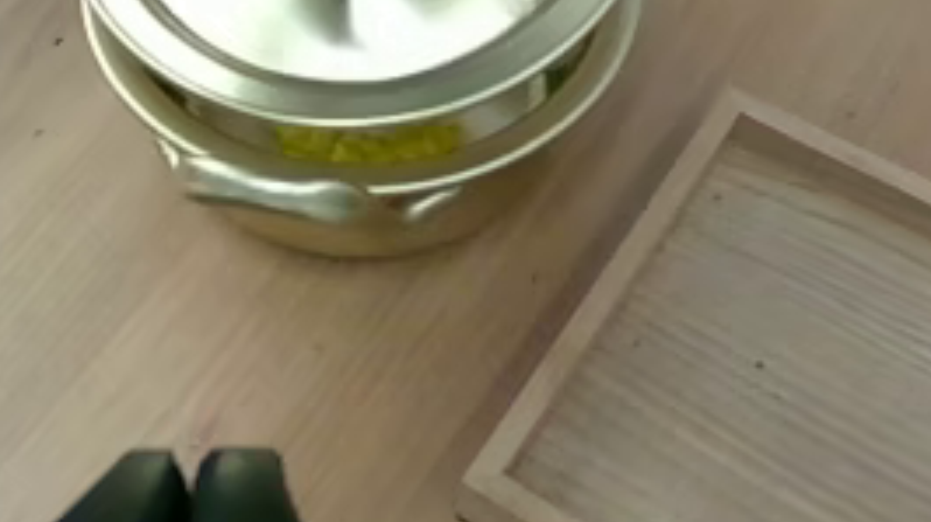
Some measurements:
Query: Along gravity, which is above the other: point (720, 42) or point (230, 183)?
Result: point (230, 183)
